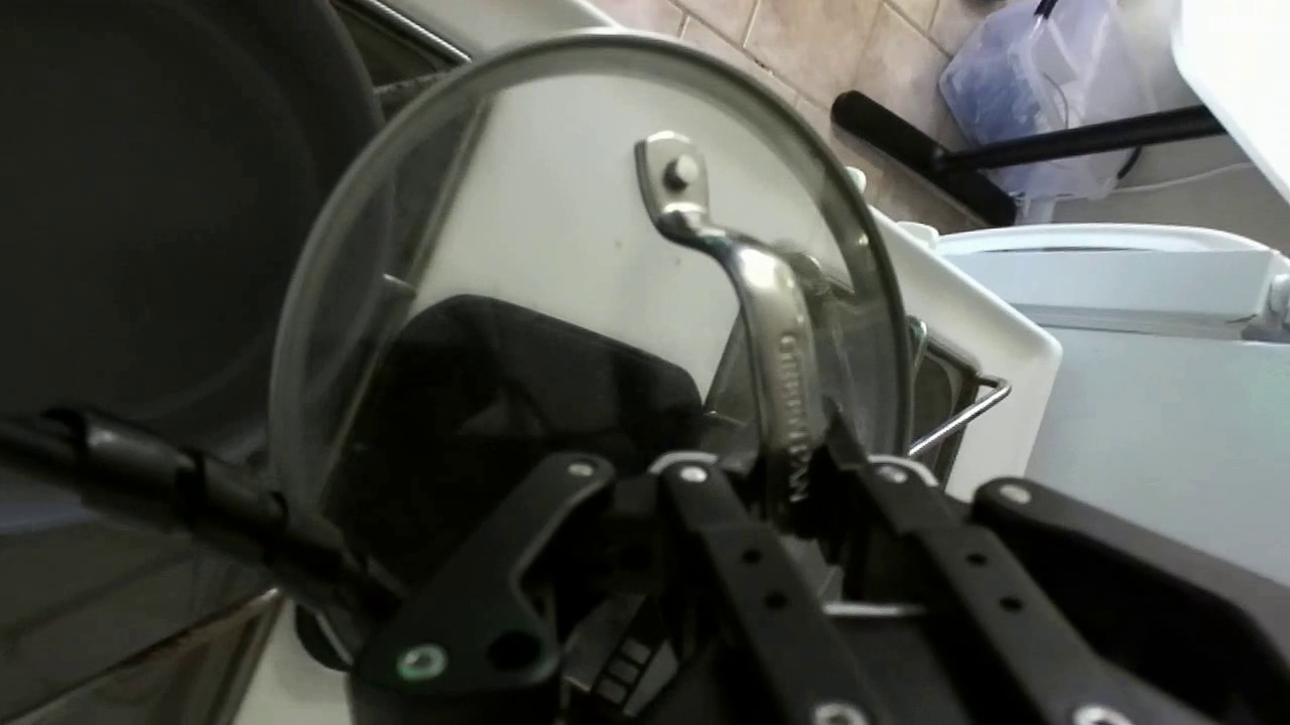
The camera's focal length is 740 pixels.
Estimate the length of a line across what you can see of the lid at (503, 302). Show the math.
True size ≈ 14.3 cm
Edges: (275, 362), (865, 208)
Size in pixels = √((865 − 275)² + (362 − 208)²) = 610 px
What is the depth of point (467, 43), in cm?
32.4
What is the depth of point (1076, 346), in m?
0.59
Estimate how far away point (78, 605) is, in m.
0.27
